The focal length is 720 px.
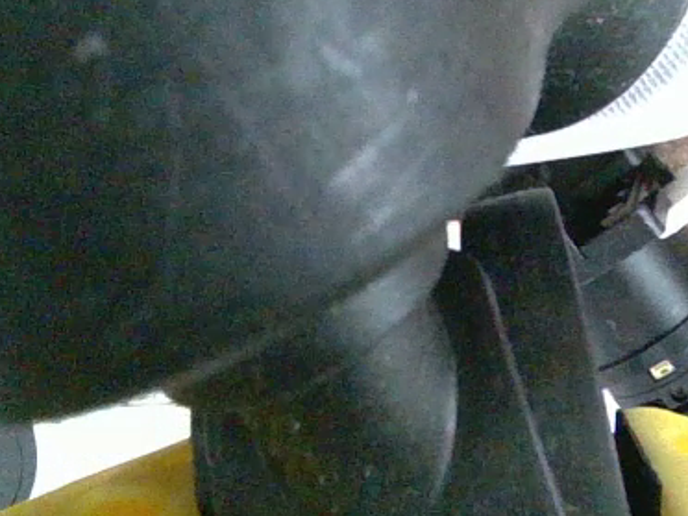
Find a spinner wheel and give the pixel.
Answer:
(215, 58)

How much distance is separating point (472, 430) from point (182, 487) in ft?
0.10

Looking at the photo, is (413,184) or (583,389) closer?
(413,184)

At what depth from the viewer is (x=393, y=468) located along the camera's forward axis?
0.06 metres

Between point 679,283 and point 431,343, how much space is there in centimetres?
18.7

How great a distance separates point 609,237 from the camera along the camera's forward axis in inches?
7.63

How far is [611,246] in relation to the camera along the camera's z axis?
0.638 feet

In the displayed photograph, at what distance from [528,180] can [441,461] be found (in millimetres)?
179

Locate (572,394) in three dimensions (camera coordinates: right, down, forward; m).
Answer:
(0.020, 0.012, 0.062)

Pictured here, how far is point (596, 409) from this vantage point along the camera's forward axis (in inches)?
2.43

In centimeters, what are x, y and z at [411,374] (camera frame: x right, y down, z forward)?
(0.5, 0.9, 5.6)

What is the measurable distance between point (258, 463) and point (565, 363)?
0.090 ft

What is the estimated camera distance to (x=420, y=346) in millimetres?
57

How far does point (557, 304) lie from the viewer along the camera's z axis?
0.07 meters

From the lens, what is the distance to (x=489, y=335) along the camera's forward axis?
0.201 feet

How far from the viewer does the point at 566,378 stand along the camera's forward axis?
0.207ft
